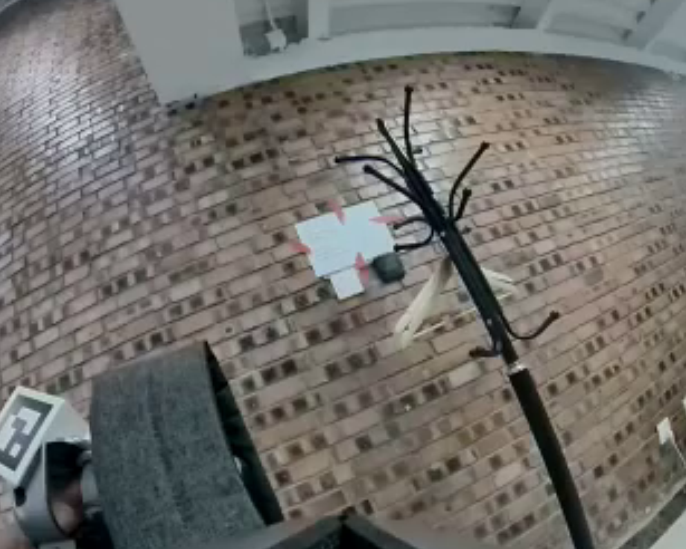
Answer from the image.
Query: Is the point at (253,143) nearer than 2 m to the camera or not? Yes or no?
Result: Yes
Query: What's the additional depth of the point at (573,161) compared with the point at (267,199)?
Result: 0.221 m farther.
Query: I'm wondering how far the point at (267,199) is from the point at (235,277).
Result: I get 0.306 m.
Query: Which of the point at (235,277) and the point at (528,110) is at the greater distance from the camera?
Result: The point at (528,110), by depth.
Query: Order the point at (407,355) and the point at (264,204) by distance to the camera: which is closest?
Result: the point at (407,355)
